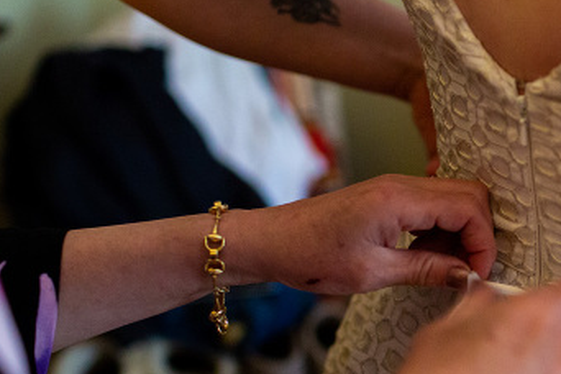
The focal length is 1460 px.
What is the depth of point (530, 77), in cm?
68.8
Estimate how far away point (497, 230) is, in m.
0.750
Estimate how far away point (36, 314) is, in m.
0.745
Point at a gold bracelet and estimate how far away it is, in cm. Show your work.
Position in the image: (217, 268)
Edges: (214, 202), (222, 335)
Size in pixels = √((222 − 214)² + (335 − 202)²) = 133 px
Real size ≈ 7.3 cm
Distance = focal length × real size ÷ size in pixels = 1460 × 7.3 ÷ 133 = 80.1 cm
